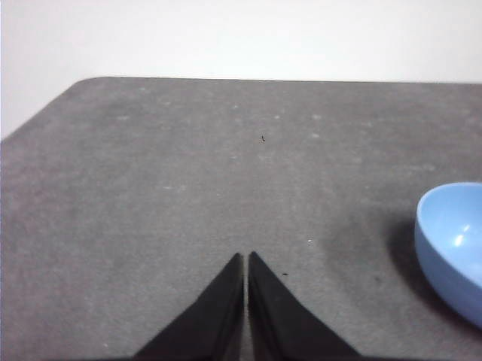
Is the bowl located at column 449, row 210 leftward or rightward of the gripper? right
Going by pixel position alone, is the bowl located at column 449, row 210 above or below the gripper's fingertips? above
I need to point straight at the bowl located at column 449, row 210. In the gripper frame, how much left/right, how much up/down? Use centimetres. right: 16.9 centimetres; down: 5.3 centimetres
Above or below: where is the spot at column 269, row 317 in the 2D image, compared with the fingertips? below
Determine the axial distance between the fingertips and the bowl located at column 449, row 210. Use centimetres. 15.7 centimetres
